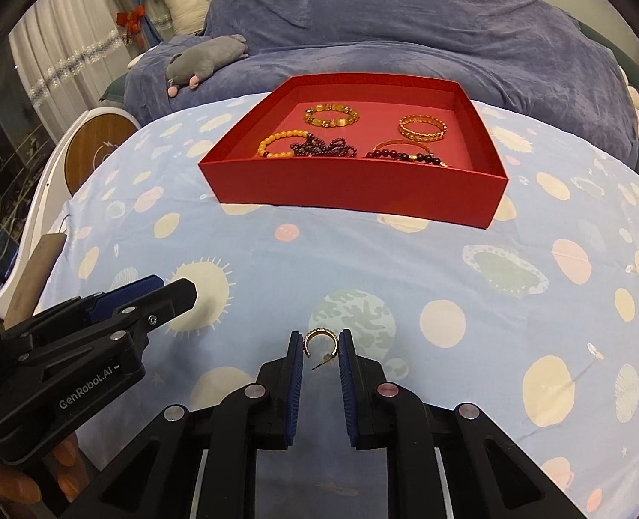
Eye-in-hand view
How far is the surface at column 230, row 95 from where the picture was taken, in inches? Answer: That's 32.0 in.
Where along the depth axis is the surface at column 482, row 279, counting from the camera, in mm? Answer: It's about 154 mm away.
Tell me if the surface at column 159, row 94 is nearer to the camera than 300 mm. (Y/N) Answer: N
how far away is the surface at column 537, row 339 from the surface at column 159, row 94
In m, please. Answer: 1.378 m
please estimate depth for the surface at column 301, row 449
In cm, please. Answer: Around 11.3 cm.
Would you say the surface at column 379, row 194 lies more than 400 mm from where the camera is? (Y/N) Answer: N
